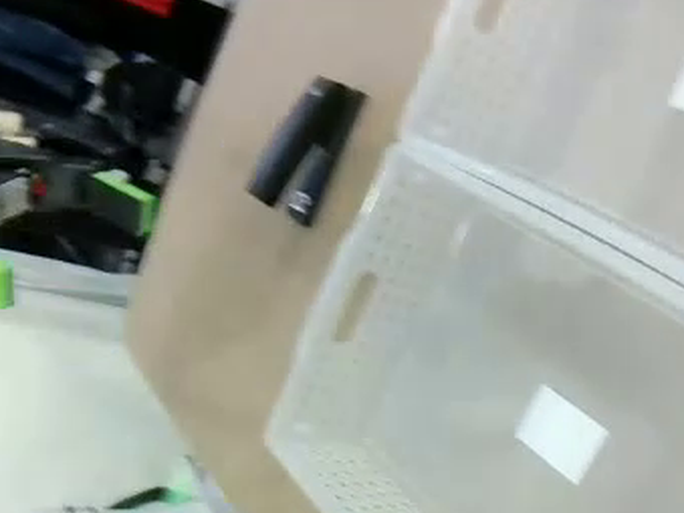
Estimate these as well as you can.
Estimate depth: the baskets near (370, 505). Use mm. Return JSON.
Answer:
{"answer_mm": 430}
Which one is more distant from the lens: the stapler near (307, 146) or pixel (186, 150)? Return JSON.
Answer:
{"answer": "pixel (186, 150)"}
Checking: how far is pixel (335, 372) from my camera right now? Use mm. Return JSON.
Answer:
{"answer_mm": 467}
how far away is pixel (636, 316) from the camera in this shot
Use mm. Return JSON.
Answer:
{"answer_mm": 365}
